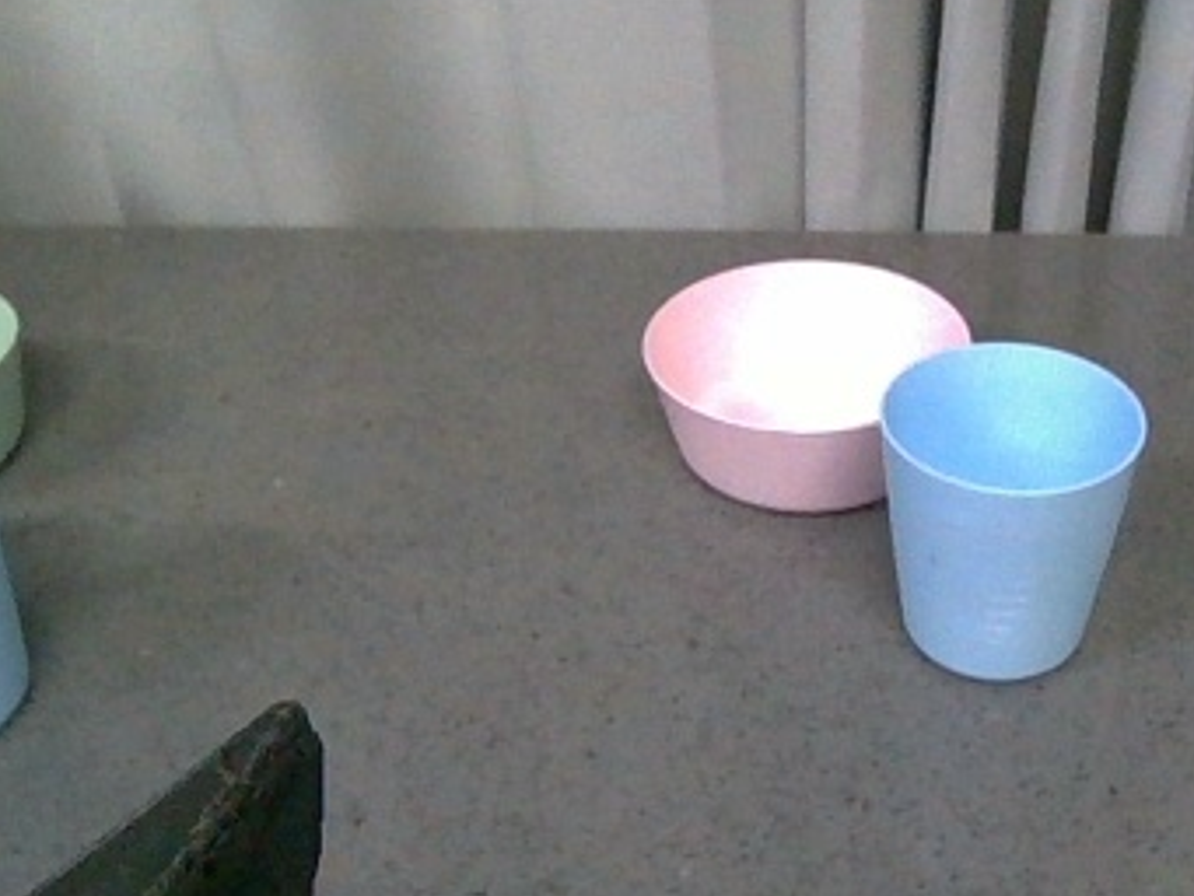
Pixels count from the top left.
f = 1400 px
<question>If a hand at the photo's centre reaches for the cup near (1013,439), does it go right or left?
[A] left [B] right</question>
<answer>B</answer>
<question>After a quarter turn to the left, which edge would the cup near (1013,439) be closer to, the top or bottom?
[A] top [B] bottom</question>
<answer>A</answer>
